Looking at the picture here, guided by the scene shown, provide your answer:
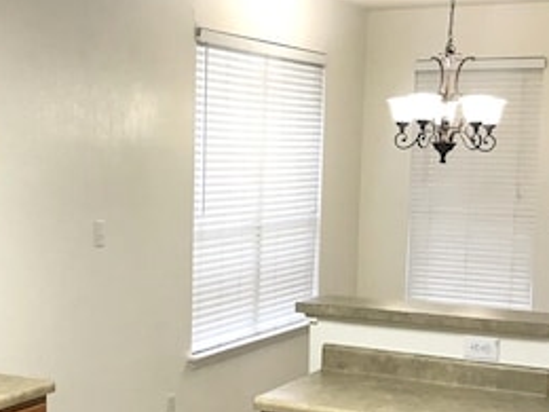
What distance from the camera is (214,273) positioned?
572 cm

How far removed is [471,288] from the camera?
7338 mm

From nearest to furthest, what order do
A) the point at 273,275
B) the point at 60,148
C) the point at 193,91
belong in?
the point at 60,148 < the point at 193,91 < the point at 273,275

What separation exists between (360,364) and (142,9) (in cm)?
208

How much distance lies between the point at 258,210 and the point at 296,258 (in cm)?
64

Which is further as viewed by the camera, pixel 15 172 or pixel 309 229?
pixel 309 229

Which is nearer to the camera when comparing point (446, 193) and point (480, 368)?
point (480, 368)

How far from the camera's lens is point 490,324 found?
3.57m

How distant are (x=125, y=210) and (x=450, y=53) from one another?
197 cm

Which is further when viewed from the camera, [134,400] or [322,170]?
[322,170]

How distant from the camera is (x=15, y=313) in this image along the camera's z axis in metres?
4.17

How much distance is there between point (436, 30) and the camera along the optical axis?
24.1 ft

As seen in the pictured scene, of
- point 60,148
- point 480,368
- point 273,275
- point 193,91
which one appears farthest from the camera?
point 273,275

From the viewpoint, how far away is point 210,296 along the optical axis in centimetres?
569

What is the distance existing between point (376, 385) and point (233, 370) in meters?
2.38

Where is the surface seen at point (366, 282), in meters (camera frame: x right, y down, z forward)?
(0.65, 0.54, 7.59)

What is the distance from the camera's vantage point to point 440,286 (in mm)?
7458

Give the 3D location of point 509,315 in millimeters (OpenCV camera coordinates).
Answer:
(793, 375, 3666)

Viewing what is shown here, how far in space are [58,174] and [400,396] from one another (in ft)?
5.81

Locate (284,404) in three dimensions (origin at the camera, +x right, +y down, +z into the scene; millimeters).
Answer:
(30, 618, 3282)

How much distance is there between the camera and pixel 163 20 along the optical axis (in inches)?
202

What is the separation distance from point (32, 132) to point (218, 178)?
1.62 meters

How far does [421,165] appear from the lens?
744 cm
